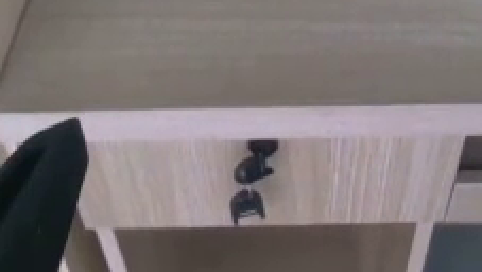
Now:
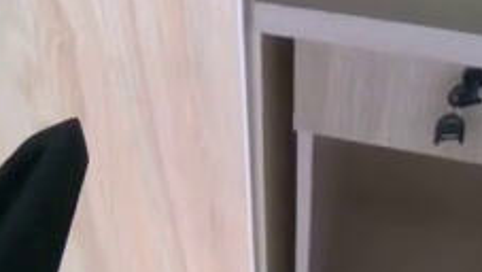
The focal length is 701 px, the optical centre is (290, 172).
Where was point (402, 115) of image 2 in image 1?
[197, 196]
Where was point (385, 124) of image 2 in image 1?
[182, 207]
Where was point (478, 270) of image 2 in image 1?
out of view
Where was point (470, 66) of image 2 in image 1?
[251, 139]
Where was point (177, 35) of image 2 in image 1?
out of view
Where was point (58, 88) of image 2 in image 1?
out of view
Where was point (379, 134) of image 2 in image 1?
[179, 217]
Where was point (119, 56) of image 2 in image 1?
out of view
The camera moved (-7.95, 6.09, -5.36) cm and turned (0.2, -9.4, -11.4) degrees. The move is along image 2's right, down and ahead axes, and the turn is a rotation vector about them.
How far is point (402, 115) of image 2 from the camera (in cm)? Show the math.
Match in image 1: (197, 196)
Lens distortion: small
Without the rotation = (197, 196) rotated by (-0.2, 9.4, 11.4) degrees = (309, 191)
Disparity in x = 309 - 402 = -93 px
Pixels from centre = 309 - 290 = 19 px
Depth = (focal length · move right - pixels from centre · move ahead) / disparity = (701 · (-7.95) - 19 · (-5.36)) / (-93) = (-5572.95 - (-101.84)) / (-93) = -5471.11 / (-93) = 58.8 cm
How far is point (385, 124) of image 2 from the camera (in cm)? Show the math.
Match in image 1: (182, 207)
Lens distortion: small
Without the rotation = (182, 207) rotated by (-0.2, 9.4, 11.4) degrees = (292, 199)
Disparity in x = 292 - 385 = -93 px
Pixels from centre = 292 - 290 = 2 px
Depth = (focal length · move right - pixels from centre · move ahead) / disparity = (701 · (-7.95) - 2 · (-5.36)) / (-93) = (-5572.95 - (-10.72)) / (-93) = -5562.23 / (-93) = 59.8 cm
